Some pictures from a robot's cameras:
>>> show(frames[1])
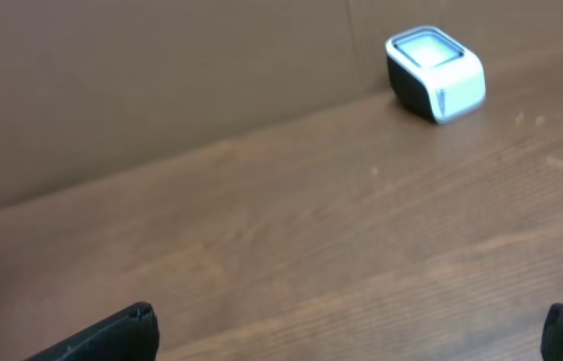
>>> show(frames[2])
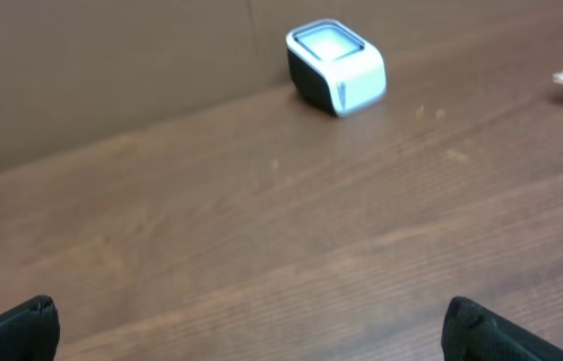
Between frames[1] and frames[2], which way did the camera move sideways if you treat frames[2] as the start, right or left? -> left
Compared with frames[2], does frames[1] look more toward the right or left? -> left
